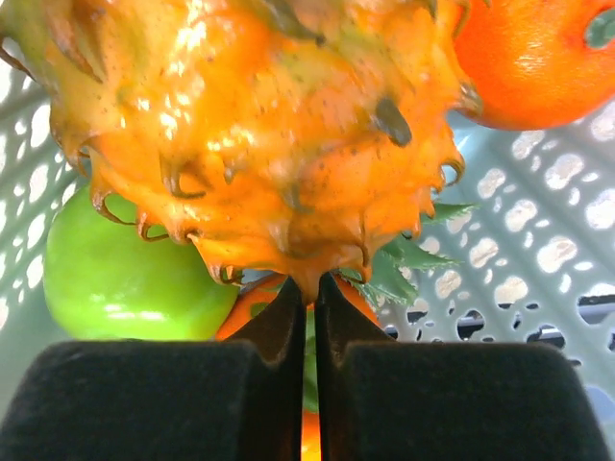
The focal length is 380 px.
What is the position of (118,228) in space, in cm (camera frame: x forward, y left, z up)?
(12.5, 6.5, 0.3)

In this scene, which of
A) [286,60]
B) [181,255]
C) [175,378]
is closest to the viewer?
[175,378]

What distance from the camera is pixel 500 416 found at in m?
0.031

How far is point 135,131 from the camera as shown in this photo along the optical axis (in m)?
0.071

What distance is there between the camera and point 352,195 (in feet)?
0.262

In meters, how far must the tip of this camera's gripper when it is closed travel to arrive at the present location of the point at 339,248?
0.061

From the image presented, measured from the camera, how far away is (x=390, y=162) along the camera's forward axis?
0.257ft

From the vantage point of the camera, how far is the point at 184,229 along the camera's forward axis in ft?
0.277

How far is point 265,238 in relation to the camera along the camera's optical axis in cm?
8.6

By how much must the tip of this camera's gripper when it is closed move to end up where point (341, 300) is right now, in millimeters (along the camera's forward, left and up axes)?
(-43, -9, -2)

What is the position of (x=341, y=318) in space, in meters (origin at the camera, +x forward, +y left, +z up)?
(0.094, -0.007, -0.020)

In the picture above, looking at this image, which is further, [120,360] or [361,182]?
[361,182]

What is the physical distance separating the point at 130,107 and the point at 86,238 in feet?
0.243

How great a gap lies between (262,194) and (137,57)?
1.29 inches

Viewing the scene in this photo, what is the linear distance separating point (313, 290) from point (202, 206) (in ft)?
0.119

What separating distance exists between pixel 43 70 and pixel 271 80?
4.4cm

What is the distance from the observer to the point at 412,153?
0.080 metres

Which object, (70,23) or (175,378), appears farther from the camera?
(70,23)

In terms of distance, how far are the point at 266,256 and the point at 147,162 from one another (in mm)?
33

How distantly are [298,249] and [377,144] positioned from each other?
3.0 cm

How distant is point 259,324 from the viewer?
90 mm

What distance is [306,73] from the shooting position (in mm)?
65

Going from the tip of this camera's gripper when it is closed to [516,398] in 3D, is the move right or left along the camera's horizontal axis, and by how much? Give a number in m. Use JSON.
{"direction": "right", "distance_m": 0.018}

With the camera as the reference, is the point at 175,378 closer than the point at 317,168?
Yes

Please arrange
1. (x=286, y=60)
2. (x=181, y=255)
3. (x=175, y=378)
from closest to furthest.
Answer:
(x=175, y=378) < (x=286, y=60) < (x=181, y=255)

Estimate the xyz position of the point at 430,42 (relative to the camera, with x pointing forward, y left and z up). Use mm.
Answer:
(71, -22, 37)
